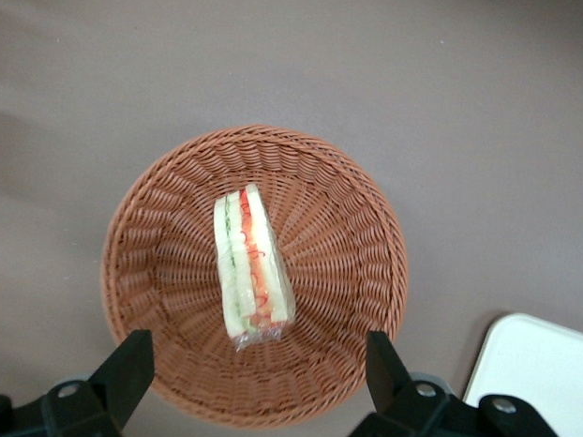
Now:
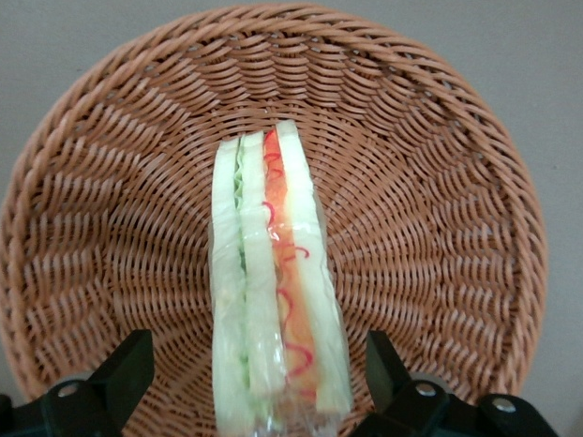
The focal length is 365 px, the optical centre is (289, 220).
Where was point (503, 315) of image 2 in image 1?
[388, 277]
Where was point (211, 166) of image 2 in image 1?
[212, 214]
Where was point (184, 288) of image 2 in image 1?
[204, 287]
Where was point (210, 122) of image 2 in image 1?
[208, 188]
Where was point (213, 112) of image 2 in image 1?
[209, 181]
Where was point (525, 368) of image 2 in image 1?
[402, 304]
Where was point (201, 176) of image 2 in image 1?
[206, 220]
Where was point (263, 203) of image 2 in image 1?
[241, 231]
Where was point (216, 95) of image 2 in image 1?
[210, 173]
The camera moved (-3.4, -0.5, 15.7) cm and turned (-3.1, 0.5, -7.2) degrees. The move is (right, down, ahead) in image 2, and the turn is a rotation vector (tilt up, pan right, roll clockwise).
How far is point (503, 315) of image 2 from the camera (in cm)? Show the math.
Match in image 1: (388, 277)
Lens distortion: small
With the camera's turn undone = (388, 277) rotated by (3.1, -0.5, 7.2) degrees = (377, 268)
Parallax in x = 377 - 503 = -126 px
Pixels from centre = 377 - 289 = 88 px
Depth = (focal length · move right - pixels from centre · move ahead) / parallax = (365 · (-3.4) - 88 · 15.7) / (-126) = (-1241 - 1381.6) / (-126) = -2622.6 / (-126) = 20.8 cm
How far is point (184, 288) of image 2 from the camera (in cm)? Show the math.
Match in image 1: (204, 287)
Lens distortion: small
With the camera's turn undone = (204, 287) rotated by (3.1, -0.5, 7.2) degrees = (195, 256)
Parallax in y = 256 - 288 = -32 px
Pixels from centre = 256 - 220 = 36 px
Depth = (focal length · move down - pixels from centre · move ahead) / parallax = (365 · (-0.5) - 36 · 15.7) / (-32) = (-182.5 - 565.2) / (-32) = -747.7 / (-32) = 23.4 cm
